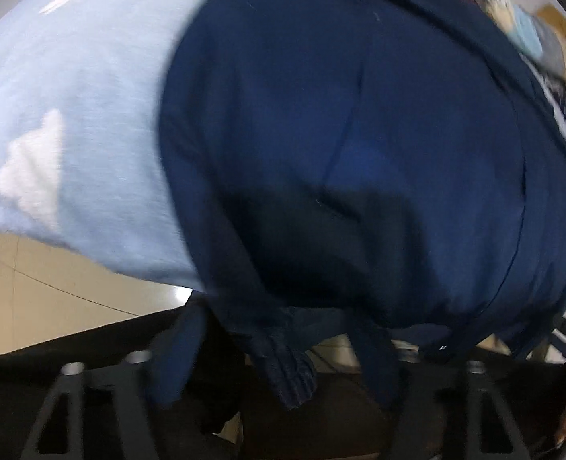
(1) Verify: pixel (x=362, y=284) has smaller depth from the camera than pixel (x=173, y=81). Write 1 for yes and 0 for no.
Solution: 0
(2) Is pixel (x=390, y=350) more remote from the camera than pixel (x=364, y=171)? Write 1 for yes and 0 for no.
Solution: 0
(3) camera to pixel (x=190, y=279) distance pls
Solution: 11.8 cm
